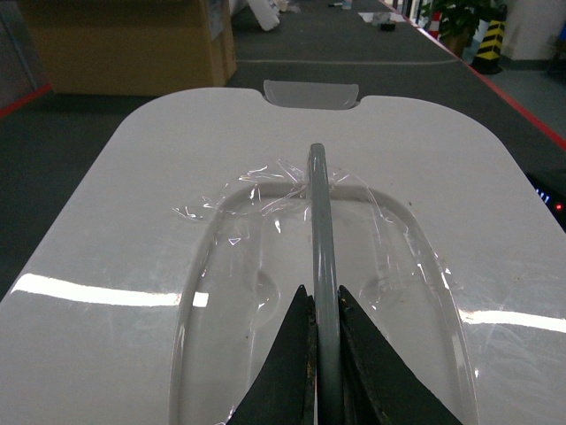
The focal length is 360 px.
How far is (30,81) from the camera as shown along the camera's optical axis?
0.981 meters

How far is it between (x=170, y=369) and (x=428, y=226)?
4.80 inches

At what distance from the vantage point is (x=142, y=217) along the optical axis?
162mm

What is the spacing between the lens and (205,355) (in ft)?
0.392

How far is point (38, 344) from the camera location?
0.121m

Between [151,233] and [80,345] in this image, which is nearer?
[80,345]

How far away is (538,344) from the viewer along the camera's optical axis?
0.123 m

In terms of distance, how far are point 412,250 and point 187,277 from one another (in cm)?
9.4

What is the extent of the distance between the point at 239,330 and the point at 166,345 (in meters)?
0.025

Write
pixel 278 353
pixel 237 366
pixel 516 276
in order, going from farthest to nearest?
pixel 516 276, pixel 237 366, pixel 278 353

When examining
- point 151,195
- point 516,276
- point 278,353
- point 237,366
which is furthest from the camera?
point 151,195

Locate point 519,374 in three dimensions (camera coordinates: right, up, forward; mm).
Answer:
(75, -50, 116)

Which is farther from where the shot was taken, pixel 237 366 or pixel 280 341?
pixel 237 366

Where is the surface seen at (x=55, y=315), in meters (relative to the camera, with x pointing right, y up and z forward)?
(-0.084, -0.034, 0.127)

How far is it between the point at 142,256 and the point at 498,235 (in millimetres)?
156

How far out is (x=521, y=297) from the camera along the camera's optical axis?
0.451 feet

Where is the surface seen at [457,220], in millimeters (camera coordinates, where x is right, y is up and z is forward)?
(78, 0, 168)

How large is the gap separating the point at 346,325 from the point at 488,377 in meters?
0.069

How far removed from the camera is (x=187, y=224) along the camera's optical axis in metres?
0.160

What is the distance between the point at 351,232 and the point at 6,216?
0.581 metres

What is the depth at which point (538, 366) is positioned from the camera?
0.387 feet

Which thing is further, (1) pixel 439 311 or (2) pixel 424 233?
(2) pixel 424 233

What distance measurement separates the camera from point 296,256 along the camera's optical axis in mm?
151
